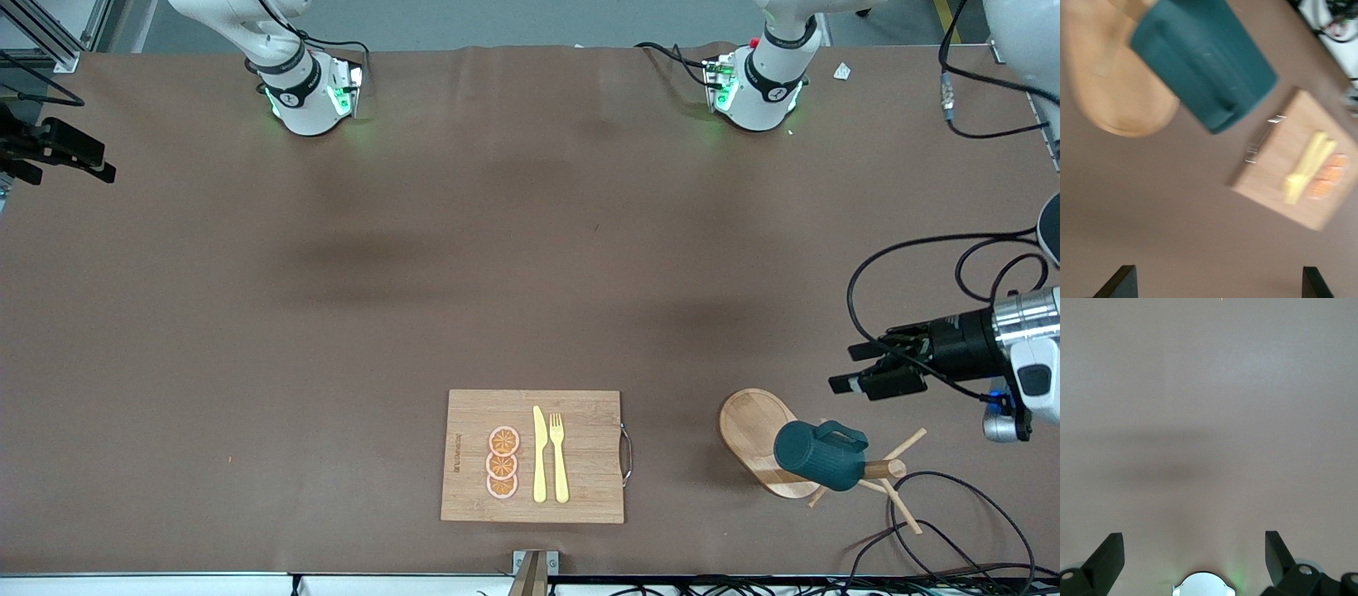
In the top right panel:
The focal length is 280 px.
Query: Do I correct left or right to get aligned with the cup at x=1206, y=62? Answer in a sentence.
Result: The cup at x=1206, y=62 is positioned to the gripper's left.
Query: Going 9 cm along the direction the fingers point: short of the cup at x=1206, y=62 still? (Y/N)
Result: N
